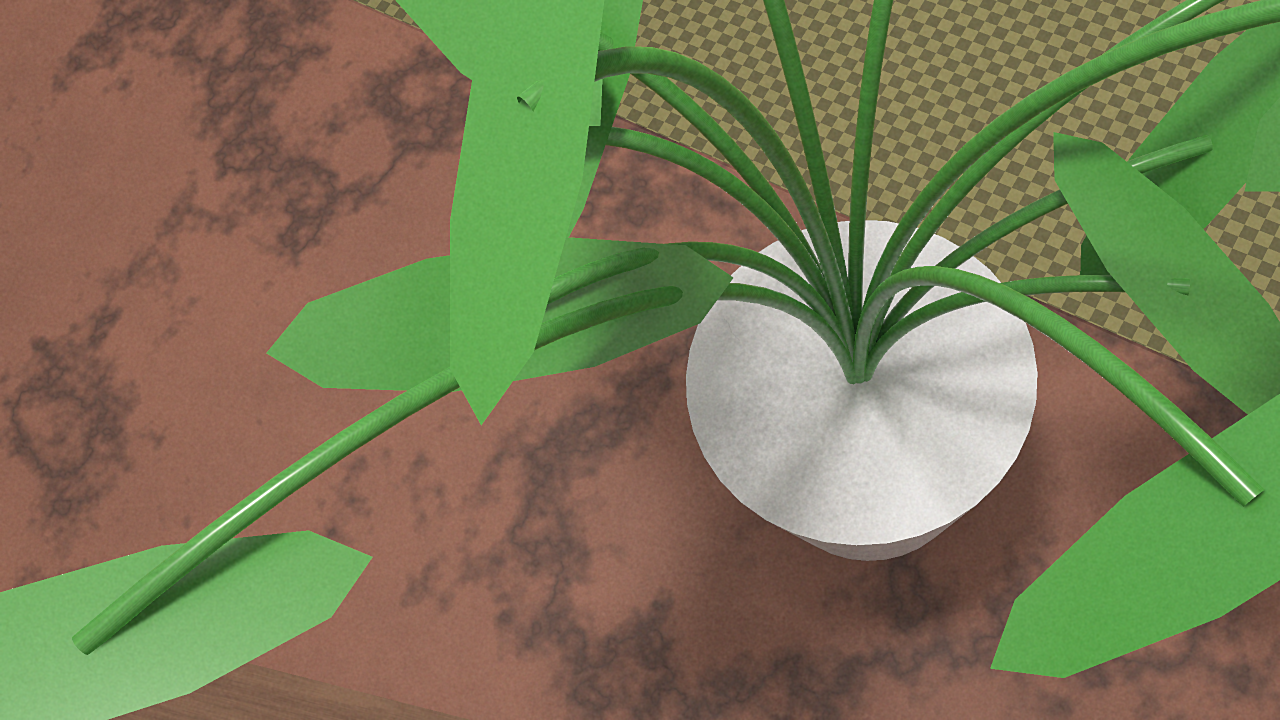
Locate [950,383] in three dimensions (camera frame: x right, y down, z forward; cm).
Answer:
(9.2, 0.7, 37.1)

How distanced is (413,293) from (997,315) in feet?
0.67

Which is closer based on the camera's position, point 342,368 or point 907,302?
point 342,368

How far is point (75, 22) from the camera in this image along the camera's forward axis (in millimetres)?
626

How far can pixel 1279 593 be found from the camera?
41.9cm

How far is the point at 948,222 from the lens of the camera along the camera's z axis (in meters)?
1.22

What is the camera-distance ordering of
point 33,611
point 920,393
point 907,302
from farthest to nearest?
1. point 920,393
2. point 907,302
3. point 33,611

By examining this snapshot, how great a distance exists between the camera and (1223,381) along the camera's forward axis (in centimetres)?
27.8

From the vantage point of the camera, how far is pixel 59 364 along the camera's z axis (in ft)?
1.81

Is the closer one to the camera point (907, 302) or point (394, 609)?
point (907, 302)

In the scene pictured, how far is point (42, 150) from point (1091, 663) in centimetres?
56.5

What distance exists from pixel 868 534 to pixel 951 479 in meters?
0.03

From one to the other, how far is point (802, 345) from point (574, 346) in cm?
15.2

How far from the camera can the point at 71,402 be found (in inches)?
21.42

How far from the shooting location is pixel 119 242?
0.57 m

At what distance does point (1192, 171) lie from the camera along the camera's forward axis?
294mm

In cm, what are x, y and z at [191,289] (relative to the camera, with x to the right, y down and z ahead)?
(-19.9, -3.1, 55.3)

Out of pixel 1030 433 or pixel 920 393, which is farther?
pixel 1030 433

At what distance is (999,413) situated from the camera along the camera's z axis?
36.5 cm

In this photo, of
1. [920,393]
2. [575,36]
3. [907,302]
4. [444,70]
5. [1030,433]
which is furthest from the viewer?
[444,70]

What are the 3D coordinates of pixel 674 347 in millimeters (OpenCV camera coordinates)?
(14, -5, 496)

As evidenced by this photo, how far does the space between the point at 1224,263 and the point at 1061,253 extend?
938 millimetres

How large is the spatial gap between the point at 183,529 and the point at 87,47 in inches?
10.38
